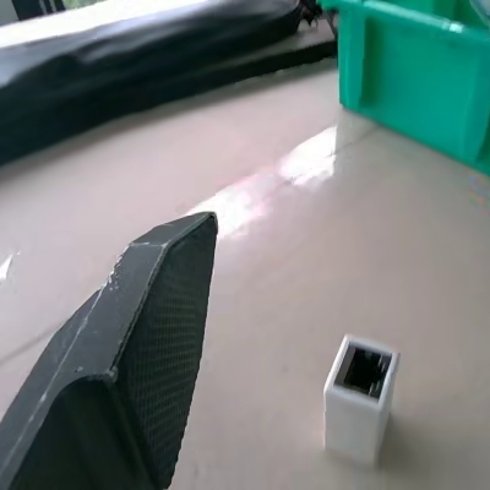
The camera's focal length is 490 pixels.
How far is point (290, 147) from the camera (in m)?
0.309
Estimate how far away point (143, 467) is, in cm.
6.5
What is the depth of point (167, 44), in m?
0.364
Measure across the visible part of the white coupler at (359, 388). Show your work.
Real size ≈ 3.7 cm
Edge pixels: (342, 455), (372, 342)
Apparent size = √((372 - 342)² + (455 - 342)²) = 117 px
